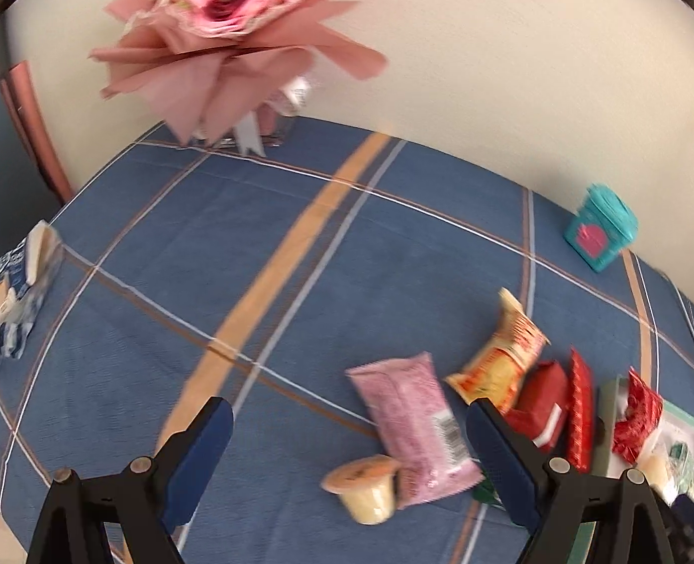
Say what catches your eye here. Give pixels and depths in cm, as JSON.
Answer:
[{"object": "pink packet", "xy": [411, 423], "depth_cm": 17.3}, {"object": "small pudding cup", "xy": [366, 488], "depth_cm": 14.8}, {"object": "blue plaid table", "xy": [197, 252], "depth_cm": 28.1}]

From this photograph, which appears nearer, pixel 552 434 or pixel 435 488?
pixel 435 488

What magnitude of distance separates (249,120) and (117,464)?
14.62 inches

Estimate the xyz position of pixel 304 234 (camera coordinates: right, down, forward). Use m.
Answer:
(-0.042, -0.047, 0.299)

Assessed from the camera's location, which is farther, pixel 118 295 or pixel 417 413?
pixel 118 295

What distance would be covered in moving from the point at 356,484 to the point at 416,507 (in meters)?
0.06

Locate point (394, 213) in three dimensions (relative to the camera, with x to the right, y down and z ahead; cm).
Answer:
(5.0, -7.3, 32.3)

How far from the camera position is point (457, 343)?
0.24 m

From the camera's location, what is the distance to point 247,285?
0.26 meters

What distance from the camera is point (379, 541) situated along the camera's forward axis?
153 mm

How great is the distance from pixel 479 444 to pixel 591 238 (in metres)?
0.36

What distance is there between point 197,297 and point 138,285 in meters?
0.07

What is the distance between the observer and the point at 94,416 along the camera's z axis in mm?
177

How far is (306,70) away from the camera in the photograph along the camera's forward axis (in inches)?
8.84

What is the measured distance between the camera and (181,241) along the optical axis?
0.943 ft

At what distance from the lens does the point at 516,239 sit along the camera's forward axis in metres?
0.32

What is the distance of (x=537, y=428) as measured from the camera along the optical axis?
178 millimetres
